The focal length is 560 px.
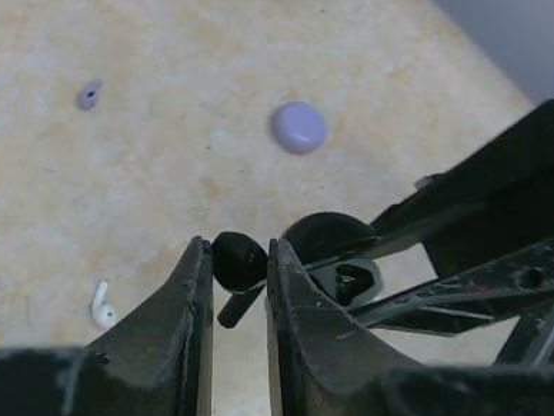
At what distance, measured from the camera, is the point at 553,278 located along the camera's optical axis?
216mm

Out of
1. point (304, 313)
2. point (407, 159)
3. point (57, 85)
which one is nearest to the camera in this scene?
point (304, 313)

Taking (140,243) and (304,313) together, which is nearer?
(304,313)

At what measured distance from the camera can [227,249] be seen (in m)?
0.14

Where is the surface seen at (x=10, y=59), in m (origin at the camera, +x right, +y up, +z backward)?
(-0.212, 0.118, -0.425)

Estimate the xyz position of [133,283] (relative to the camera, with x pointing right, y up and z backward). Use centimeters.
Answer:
(-10.4, -5.4, -39.8)

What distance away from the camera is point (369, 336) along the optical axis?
0.09 m

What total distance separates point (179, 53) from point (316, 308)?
0.44m

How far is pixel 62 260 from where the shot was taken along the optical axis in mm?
383

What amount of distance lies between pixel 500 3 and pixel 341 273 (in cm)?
60.4

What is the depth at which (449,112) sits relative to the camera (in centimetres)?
62.4

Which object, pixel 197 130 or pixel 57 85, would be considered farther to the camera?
pixel 197 130

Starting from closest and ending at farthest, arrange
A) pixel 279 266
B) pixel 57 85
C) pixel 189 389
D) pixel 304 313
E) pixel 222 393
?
pixel 189 389, pixel 304 313, pixel 279 266, pixel 222 393, pixel 57 85

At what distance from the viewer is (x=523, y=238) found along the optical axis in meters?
0.24

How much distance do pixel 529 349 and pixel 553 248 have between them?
0.35 metres

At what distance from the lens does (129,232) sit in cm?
41.2

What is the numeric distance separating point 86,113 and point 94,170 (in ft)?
0.17

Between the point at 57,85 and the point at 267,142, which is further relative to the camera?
the point at 267,142

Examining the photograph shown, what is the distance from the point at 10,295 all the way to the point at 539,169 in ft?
1.04

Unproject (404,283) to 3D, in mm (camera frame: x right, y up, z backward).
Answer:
(112, -66, -502)

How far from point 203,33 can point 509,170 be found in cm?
36.7

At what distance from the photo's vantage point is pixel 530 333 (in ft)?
1.76

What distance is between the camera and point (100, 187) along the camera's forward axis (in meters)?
0.42
